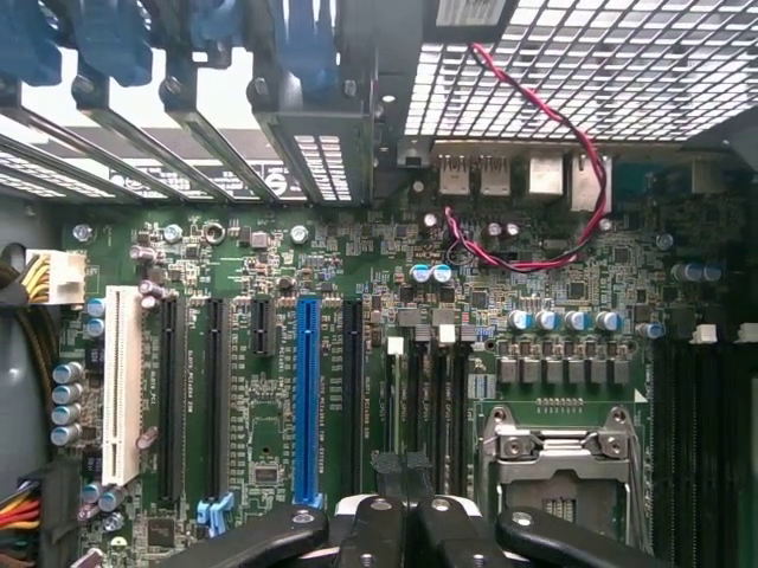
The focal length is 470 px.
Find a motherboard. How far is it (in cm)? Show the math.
Location: (306, 343)
Edges: (60, 378), (653, 354)
Apparent size = √((653 - 60)² + (378 - 354)²) = 593 px
Actual size ≈ 27.1 cm
Distance from the camera = focal length × actual size / apparent size = 470 × 27.1 / 593 = 21.5 cm
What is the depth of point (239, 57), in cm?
10.7
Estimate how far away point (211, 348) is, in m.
0.205
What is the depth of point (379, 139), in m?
0.180
